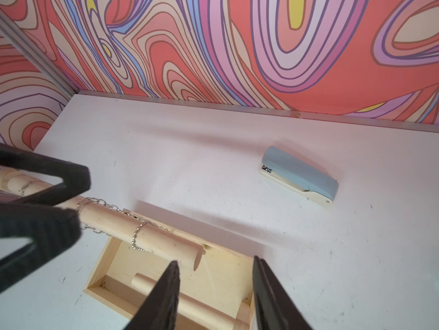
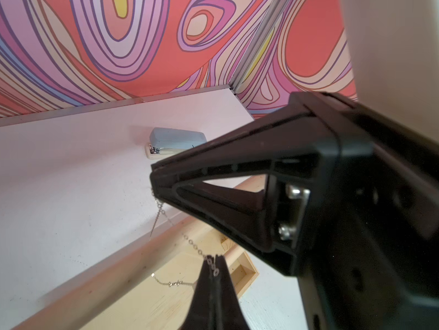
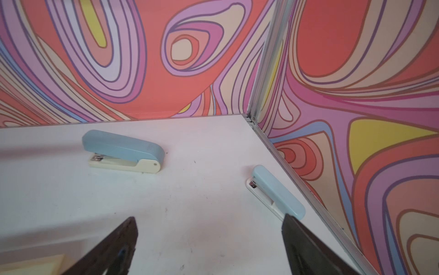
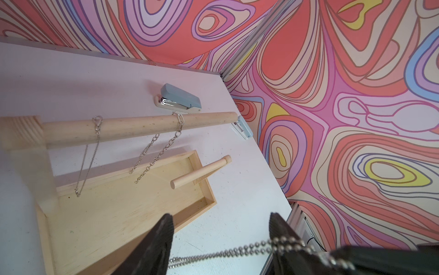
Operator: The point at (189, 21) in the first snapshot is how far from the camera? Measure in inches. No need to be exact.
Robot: 15 inches
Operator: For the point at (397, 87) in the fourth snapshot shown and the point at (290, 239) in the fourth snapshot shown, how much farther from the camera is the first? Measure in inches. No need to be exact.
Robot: 16 inches
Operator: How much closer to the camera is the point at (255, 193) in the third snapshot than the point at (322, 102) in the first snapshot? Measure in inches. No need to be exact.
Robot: 6 inches
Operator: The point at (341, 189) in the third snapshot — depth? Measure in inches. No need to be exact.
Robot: 12 inches
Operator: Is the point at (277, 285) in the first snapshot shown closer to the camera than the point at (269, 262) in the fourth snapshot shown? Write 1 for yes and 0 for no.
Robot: 1
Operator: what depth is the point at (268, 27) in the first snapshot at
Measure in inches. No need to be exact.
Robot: 14 inches
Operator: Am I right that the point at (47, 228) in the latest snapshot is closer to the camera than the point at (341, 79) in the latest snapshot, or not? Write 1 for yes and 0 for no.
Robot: 1
